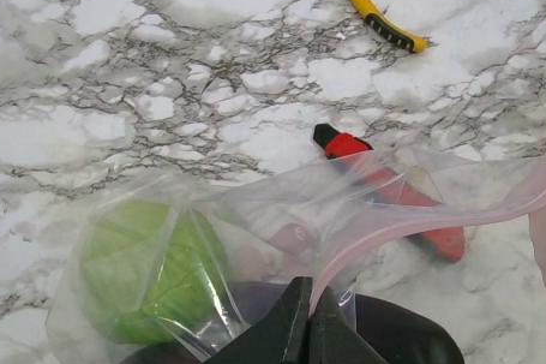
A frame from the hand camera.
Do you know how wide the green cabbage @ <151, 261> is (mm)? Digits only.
87
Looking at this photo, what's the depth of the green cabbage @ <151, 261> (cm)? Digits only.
28.2
